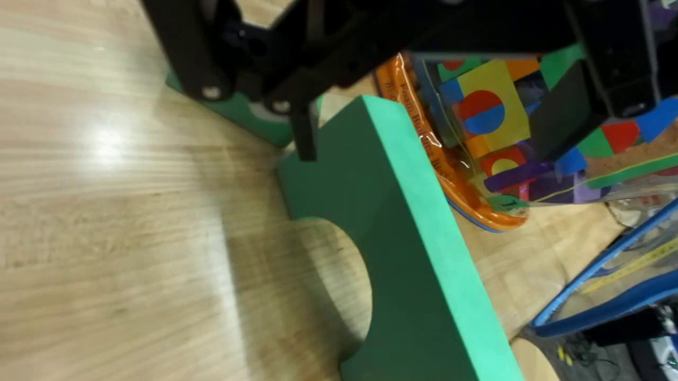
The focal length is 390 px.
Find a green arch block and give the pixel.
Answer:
(418, 237)

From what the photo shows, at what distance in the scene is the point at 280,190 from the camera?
0.737 feet
